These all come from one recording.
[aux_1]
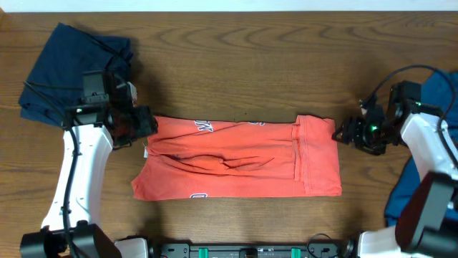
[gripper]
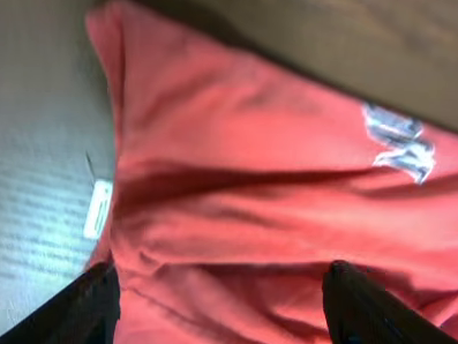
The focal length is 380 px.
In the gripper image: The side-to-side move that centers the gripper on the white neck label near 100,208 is 0.07 m to the left.
